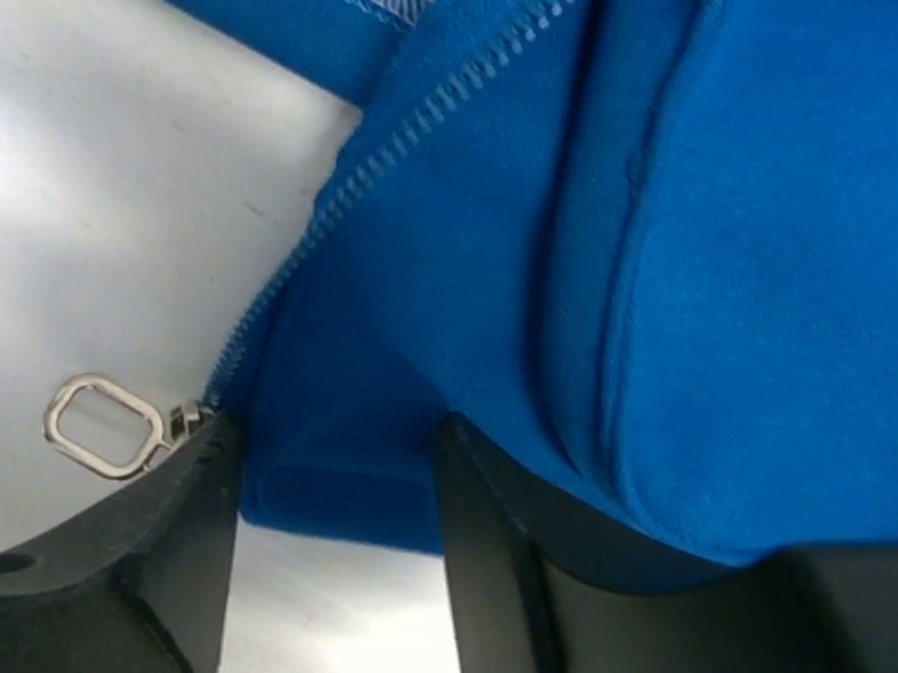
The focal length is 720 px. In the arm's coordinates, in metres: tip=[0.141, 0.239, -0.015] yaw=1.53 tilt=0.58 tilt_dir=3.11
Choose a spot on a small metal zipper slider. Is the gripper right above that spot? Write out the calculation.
Small metal zipper slider: at (197, 413)
Spot straight below the gripper: (335, 430)
Gap right in the picture: about -0.027 m
Gap up in the picture: about 0.006 m
Picture right, in the arm's axes = (cos(yaw), sin(yaw)) = (cos(1.53), sin(1.53)) = (0.041, 0.999)
Picture up, in the arm's axes = (-sin(yaw), cos(yaw)) = (-0.999, 0.041)
Move = gap right * picture right + gap up * picture up = -0.027 * (0.041, 0.999) + 0.006 * (-0.999, 0.041) = (-0.007, -0.027) m
Target = tip + move = (0.141, 0.239) + (-0.007, -0.027) = (0.134, 0.212) m
Length of the move = sqrt((-0.007)^2 + (-0.027)^2) = 0.028 m
Lined up (within 0.02 m)? 0.028 >= 0.02, so no
